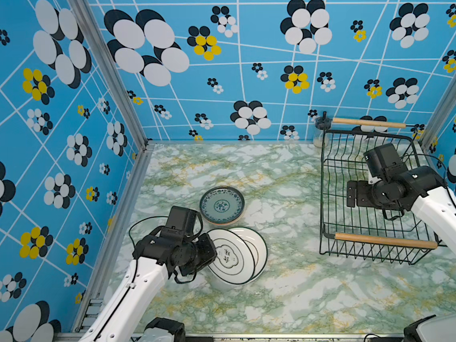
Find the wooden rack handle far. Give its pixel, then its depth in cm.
(363, 122), 101.5 cm
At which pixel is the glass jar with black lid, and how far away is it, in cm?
(322, 124), 115.6 cm
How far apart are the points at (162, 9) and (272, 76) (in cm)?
39.9
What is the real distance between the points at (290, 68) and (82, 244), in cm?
86.5
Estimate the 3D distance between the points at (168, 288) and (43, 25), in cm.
75.8
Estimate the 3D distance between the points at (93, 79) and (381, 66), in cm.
94.6
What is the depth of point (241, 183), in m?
1.093
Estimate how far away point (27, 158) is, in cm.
69.5
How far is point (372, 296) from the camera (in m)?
0.841
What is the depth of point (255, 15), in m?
0.884
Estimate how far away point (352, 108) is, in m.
1.142
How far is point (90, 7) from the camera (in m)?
0.852
